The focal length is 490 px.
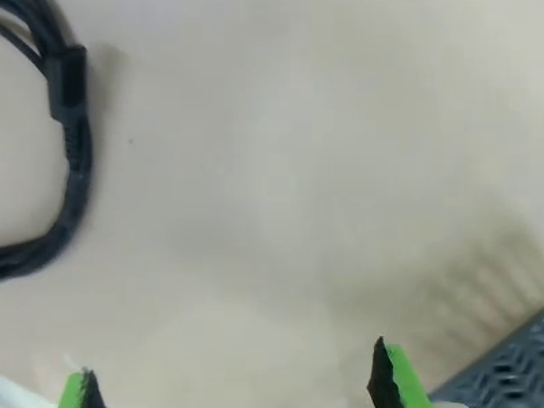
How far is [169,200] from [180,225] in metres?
0.01

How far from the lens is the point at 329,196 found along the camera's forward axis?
253 mm

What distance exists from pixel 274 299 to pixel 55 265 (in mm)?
130

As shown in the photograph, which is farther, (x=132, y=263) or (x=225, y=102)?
(x=132, y=263)

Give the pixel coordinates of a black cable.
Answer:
(68, 82)

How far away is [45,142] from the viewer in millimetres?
233

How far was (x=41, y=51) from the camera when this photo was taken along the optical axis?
0.661 ft

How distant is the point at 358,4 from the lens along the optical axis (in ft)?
0.69

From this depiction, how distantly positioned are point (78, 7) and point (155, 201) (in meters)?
0.11

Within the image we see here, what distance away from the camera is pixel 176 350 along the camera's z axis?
299mm

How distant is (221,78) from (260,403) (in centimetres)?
22.3

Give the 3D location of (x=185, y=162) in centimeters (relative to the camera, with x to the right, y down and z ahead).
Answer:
(-4.3, -2.1, 24.2)

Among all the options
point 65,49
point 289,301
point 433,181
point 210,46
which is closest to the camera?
point 65,49

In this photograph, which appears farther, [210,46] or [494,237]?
[494,237]

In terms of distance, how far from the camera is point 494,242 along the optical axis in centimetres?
26.8

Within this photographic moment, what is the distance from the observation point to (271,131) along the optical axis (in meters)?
0.24

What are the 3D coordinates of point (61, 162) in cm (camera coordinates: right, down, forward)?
(-10.8, -2.3, 23.8)

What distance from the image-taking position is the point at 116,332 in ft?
0.96
